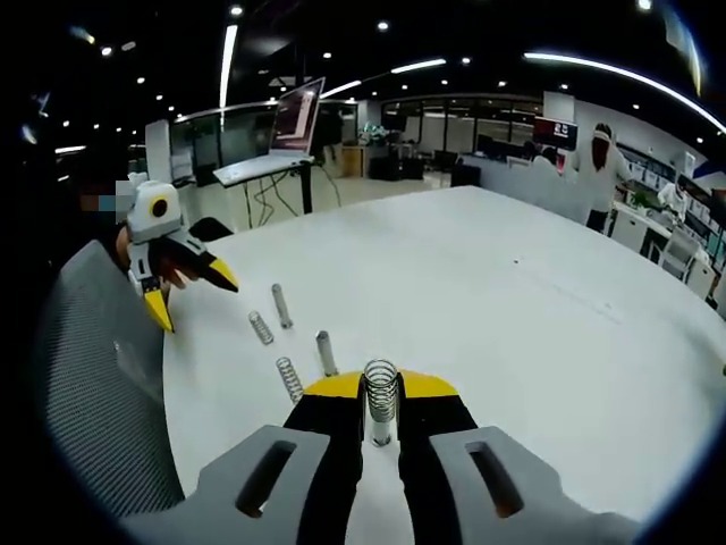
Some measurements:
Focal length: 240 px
From the lens, the surface at (254, 120) is about 14 ft away.
The surface at (423, 174) sits deeper in the scene than the surface at (481, 359), by 15 ft.
Measured from the camera, the surface at (402, 101) is 15 ft away.
The surface at (428, 108) and the surface at (481, 359) sit about 19 ft from each other.
A string stretched from the surface at (402, 101) to the surface at (423, 174) would measure 6 ft.
The depth of the surface at (428, 108) is 14 ft.
